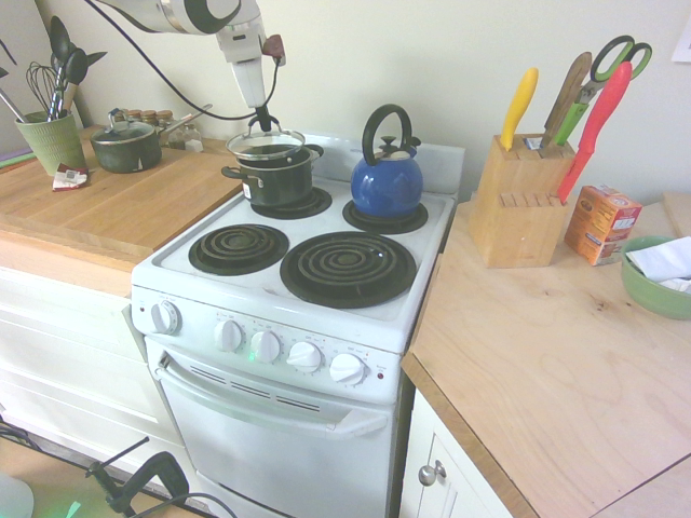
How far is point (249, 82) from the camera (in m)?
0.708
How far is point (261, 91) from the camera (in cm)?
72.0
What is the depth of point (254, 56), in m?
0.690
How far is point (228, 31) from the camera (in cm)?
69.8
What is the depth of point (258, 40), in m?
0.692
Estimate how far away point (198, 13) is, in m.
0.599
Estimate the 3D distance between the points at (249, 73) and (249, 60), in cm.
2.2
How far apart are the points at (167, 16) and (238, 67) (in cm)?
12.2
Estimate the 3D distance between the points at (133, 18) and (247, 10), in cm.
17.7
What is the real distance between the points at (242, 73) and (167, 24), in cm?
12.6
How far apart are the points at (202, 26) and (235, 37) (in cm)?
8.8
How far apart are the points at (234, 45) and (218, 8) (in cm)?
7.4
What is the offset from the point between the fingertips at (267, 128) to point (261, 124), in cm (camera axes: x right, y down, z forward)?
-0.7, -0.3, -2.0
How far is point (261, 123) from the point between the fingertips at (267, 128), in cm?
2.3
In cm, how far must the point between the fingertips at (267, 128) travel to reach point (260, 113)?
4.5
